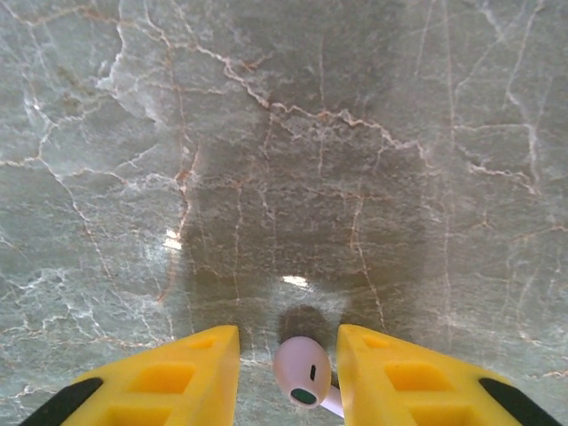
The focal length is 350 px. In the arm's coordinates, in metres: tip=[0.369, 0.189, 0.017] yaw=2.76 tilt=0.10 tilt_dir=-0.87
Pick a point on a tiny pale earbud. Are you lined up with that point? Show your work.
Tiny pale earbud: pixel (300, 371)
Where the gripper would land: (288, 340)
Offset right in the picture: about 0.004 m
Offset up in the picture: about -0.001 m
Picture right, in the arm's axes = (cos(yaw), sin(yaw)) = (cos(2.76), sin(2.76)) = (-0.928, 0.372)
Picture up, in the arm's axes = (-sin(yaw), cos(yaw)) = (-0.372, -0.928)
Move = offset right * picture right + offset up * picture up = 0.004 * (-0.928, 0.372) + (-0.001) * (-0.372, -0.928) = (-0.003, 0.002) m
New position = tip + move = (0.369, 0.189) + (-0.003, 0.002) = (0.366, 0.191) m
Length of the move = sqrt((-0.003)^2 + 0.002^2) = 0.004 m
Lined up (within 0.02 m)? 0.004 < 0.02, so yes
